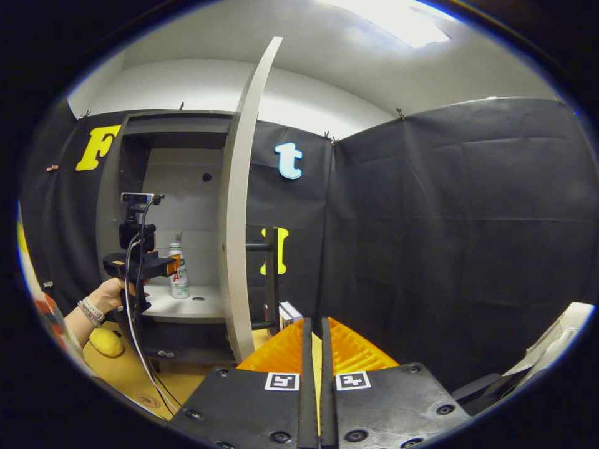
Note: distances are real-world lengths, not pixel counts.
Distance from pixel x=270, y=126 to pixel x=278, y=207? That's roughly 23.6in.
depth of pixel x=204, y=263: 26.7in or so.
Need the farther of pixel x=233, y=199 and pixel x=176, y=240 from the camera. Pixel x=176, y=240 lies farther out.
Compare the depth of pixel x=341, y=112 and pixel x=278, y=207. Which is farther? I think pixel x=341, y=112.
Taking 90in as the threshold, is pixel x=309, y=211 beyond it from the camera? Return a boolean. False
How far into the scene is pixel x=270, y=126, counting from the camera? Looks like 44.1in.
